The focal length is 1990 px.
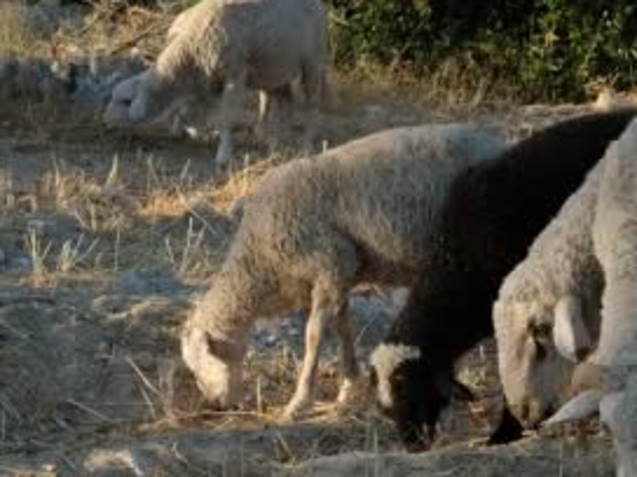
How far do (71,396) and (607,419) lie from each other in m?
3.88

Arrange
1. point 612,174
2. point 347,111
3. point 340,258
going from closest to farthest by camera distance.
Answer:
point 612,174 < point 340,258 < point 347,111

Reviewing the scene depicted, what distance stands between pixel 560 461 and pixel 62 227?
580 cm

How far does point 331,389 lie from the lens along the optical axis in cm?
951

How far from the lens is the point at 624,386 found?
574 cm

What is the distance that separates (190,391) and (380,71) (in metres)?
12.2

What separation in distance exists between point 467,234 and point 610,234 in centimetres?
207

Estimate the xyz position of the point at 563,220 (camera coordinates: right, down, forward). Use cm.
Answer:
(87, -6, 702)

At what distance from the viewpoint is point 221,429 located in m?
8.50

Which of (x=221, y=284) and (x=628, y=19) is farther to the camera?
(x=628, y=19)

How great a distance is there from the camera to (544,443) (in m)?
7.21

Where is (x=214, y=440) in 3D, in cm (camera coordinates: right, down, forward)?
(-42, 82, 808)

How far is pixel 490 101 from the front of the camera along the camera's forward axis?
20.5 metres

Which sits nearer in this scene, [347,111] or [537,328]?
[537,328]

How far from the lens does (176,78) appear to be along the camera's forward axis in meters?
16.9

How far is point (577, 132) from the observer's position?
8.32m

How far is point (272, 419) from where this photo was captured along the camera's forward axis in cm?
885

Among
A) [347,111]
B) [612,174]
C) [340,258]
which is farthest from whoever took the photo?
[347,111]

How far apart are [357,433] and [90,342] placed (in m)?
1.62

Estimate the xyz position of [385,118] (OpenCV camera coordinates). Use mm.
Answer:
(631, -1141, 18814)

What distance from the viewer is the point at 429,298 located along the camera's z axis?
8.34 metres

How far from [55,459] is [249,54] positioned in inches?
365

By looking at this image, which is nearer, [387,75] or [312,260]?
[312,260]
